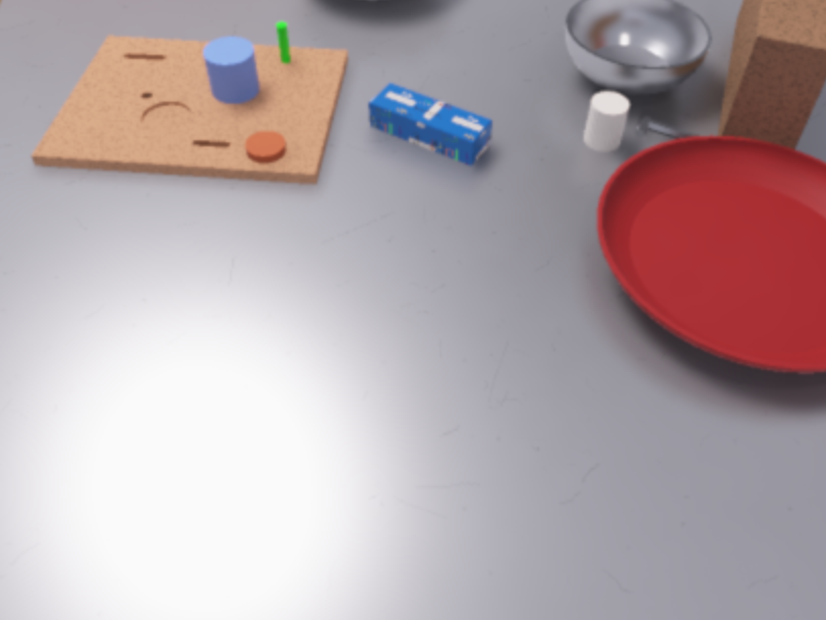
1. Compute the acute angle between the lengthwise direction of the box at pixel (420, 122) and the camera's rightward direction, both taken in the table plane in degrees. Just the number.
31
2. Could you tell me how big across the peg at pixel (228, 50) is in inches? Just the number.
1.3
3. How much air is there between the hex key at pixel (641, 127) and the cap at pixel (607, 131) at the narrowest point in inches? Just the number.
0.5
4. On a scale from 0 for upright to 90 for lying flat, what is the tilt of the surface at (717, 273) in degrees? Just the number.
90
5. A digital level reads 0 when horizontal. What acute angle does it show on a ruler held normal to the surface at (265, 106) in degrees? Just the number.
89
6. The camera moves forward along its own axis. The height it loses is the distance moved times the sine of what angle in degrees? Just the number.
51
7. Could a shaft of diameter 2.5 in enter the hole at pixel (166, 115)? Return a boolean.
false
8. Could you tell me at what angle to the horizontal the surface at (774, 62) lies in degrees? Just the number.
90
